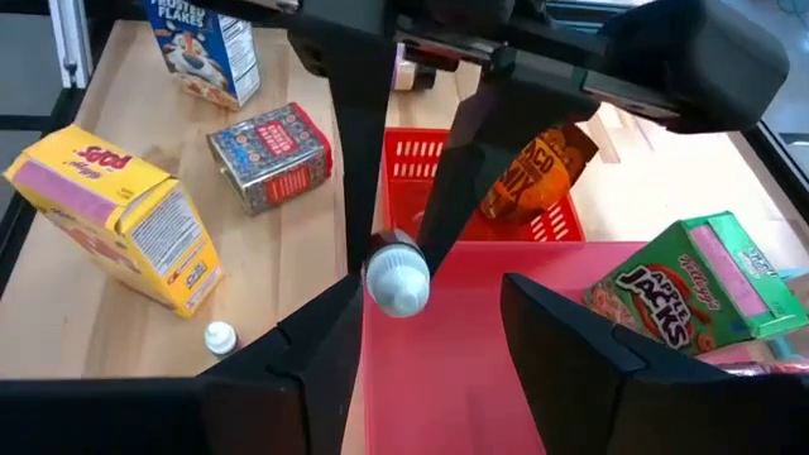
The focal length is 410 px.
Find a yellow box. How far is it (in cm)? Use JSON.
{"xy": [115, 216], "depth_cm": 19.5}
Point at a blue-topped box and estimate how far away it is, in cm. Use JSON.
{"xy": [202, 51], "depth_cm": 35.4}
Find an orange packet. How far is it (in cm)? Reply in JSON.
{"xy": [531, 171], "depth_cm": 32.6}
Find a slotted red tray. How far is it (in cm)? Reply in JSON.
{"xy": [412, 191], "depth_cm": 37.9}
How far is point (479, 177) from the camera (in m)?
0.128
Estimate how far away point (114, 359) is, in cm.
27.4
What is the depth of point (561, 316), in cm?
7.9
